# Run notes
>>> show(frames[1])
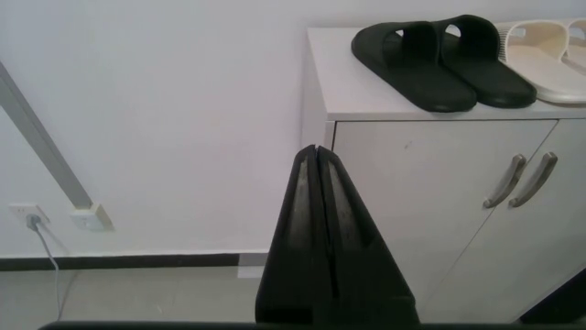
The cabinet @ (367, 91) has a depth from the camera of 0.289 m.
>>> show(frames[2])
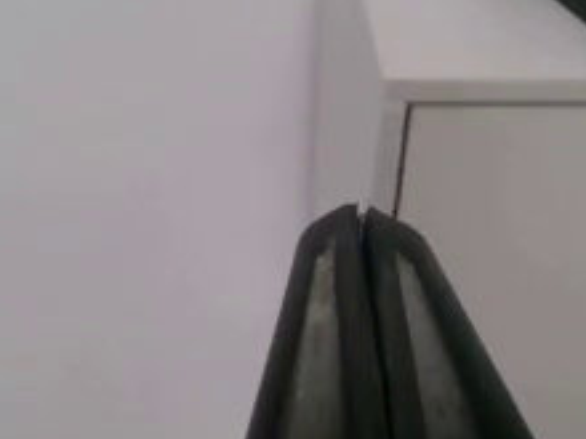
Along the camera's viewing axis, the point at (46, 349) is 0.681 m out.
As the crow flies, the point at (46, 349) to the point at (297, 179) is 0.253 m.
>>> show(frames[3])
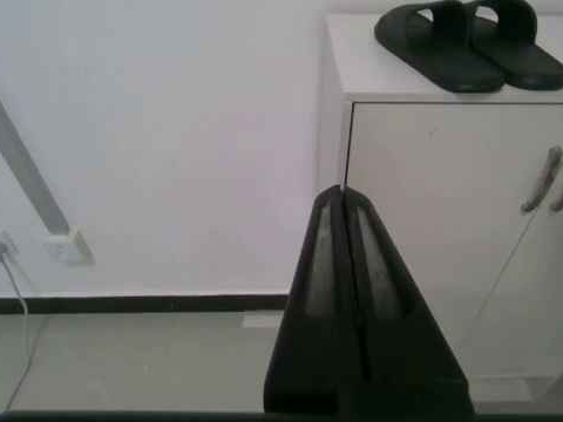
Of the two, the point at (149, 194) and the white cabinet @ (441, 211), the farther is the point at (149, 194).
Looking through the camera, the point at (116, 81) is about 0.568 m away.
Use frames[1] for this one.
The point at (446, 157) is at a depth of 0.307 m.
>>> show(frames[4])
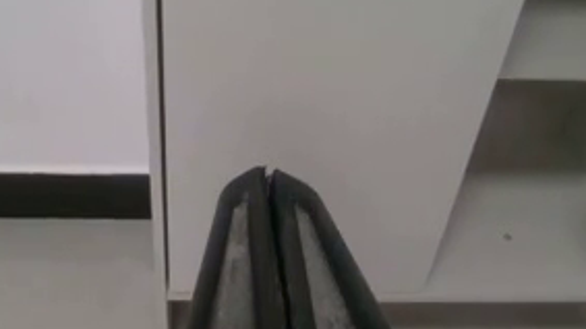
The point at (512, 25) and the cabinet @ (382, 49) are 0.078 m apart.
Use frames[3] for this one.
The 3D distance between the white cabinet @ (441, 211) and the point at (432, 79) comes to 0.145 m.
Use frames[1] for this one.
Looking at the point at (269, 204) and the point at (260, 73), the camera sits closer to the point at (260, 73).
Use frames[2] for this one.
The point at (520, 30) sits 0.301 m from the camera.
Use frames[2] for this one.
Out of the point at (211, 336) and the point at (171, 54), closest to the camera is the point at (171, 54).
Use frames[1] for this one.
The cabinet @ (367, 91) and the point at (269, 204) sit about 0.450 m from each other.
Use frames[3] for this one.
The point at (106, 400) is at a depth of 0.786 m.
